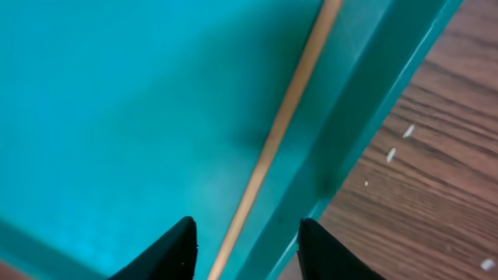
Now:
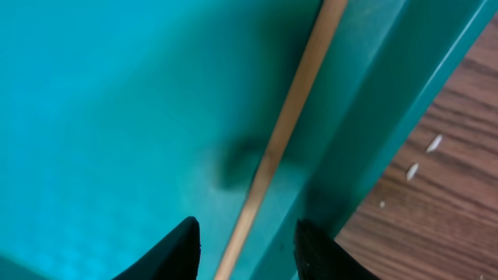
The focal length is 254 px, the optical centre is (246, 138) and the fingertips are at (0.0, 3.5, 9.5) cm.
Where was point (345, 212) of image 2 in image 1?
[332, 188]
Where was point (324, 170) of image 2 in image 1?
[319, 153]
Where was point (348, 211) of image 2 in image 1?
[336, 187]
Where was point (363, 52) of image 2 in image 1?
[351, 54]
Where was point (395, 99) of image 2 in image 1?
[375, 92]
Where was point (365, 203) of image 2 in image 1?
[350, 182]
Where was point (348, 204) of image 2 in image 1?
[335, 182]
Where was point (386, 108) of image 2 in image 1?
[368, 100]
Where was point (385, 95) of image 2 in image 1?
[368, 89]
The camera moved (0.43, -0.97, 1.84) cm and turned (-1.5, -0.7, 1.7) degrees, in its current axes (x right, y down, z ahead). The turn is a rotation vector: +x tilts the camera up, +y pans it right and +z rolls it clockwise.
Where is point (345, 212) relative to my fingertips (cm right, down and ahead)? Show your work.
Match in image 1: (332, 188)
Lens distortion: small
With the camera's turn undone = (332, 188) rotated by (1.5, 0.7, -1.7) degrees = (336, 179)
Shift in y = 179 − 212 = -33 px
Pixels from centre = 179 − 138 = 41 px
Depth = (focal length × move down − pixels from centre × move ahead) ÷ shift = (254 × (-0.97) − 41 × 1.84) ÷ (-33) = (-246.38 − 75.44) ÷ (-33) = -321.82 ÷ (-33) = 9.8 cm
Right of the camera = (x − centre x) × depth ÷ focal length = (345 − 246) × 9.8 ÷ 254 = 3.8 cm
Down from the camera = (y − centre y) × depth ÷ focal length = (212 − 138) × 9.8 ÷ 254 = 2.9 cm
From the fingertips = (right, down, depth) − fingertips = (3.8, 2.9, 9.8) − (0.0, 3.5, 9.5) = (3.8, -0.6, 0.3) cm
Between the fingers? maybe
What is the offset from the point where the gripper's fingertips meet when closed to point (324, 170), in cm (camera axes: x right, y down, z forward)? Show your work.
Match in image 1: (319, 153)
Lens distortion: small
With the camera's turn undone = (319, 153) rotated by (1.5, 0.7, -1.7) degrees = (323, 144)
Shift in y = 144 − 170 = -26 px
Pixels from centre = 144 − 138 = 6 px
Depth = (focal length × move down − pixels from centre × move ahead) ÷ shift = (254 × (-0.97) − 6 × 1.84) ÷ (-26) = (-246.38 − 11.04) ÷ (-26) = -257.42 ÷ (-26) = 9.9 cm
Right of the camera = (x − centre x) × depth ÷ focal length = (324 − 246) × 9.9 ÷ 254 = 3.0 cm
Down from the camera = (y − centre y) × depth ÷ focal length = (170 − 138) × 9.9 ÷ 254 = 1.2 cm
From the fingertips = (right, down, depth) − fingertips = (3.0, 1.2, 9.9) − (0.0, 3.5, 9.5) = (3.0, -2.3, 0.4) cm
Between the fingers? no
